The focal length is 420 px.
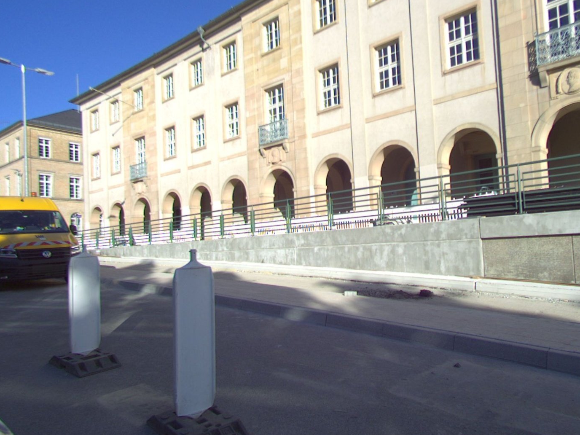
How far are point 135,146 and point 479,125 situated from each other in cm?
2595

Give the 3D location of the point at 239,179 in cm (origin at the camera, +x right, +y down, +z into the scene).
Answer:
(-286, -214, 2486)

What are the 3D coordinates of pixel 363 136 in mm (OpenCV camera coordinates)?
(3365, -3562, 18764)

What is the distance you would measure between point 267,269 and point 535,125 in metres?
10.4

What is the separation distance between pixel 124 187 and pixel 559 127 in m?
29.4

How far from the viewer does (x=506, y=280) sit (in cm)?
953

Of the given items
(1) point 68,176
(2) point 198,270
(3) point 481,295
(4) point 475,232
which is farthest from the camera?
(1) point 68,176

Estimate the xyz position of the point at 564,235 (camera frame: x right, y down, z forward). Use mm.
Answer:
(6130, 397, 8868)

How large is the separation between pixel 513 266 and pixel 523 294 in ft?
3.29

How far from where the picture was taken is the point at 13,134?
4849 cm

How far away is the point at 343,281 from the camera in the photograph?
12222 millimetres

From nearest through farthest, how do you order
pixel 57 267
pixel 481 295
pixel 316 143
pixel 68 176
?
pixel 481 295 → pixel 57 267 → pixel 316 143 → pixel 68 176

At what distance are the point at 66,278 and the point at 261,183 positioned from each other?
1240 cm

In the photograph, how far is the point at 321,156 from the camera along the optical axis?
2071cm

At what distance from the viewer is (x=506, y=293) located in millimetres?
9078

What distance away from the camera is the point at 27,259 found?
36.4ft

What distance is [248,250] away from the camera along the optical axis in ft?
54.5

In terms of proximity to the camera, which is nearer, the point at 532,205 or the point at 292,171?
the point at 532,205

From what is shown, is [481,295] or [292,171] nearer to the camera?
[481,295]

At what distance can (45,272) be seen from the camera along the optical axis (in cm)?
1127

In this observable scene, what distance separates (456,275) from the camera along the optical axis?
10.5 meters

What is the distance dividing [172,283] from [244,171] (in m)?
14.9

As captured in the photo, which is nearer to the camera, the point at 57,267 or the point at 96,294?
the point at 96,294
